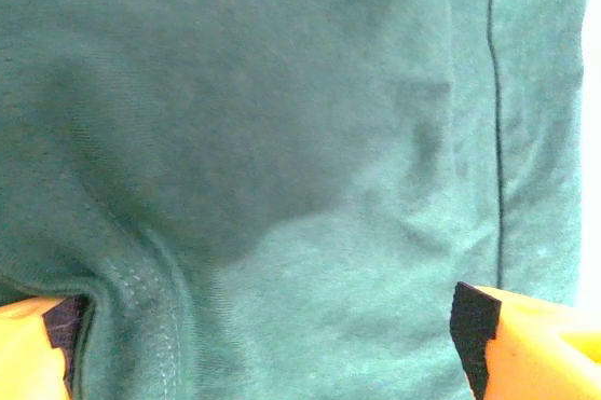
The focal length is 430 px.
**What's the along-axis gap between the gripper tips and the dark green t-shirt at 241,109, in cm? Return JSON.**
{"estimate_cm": 3.3}

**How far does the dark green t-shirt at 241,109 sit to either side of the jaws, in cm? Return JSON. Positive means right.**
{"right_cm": -0.7}

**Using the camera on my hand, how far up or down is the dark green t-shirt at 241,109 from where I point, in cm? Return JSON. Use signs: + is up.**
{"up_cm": 3.5}

